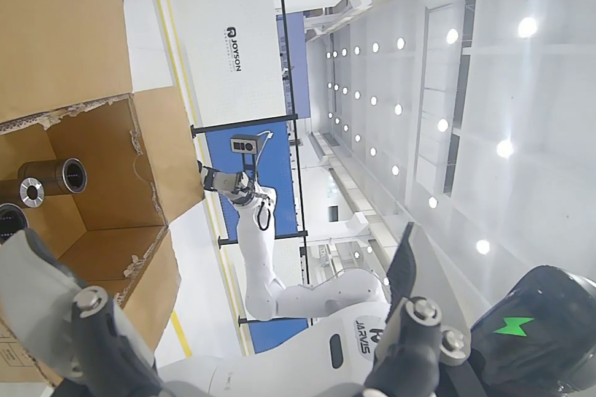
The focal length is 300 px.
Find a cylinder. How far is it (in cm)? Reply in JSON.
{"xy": [62, 177], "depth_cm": 38.8}
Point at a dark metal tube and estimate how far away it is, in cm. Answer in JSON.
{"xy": [7, 219], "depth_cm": 30.3}
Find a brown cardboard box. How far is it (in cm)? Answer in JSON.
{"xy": [21, 55], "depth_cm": 21.7}
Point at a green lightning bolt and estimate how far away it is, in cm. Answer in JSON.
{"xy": [512, 327], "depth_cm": 44.8}
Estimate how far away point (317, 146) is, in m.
8.51
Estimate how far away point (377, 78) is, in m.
7.35
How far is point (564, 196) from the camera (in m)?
3.86
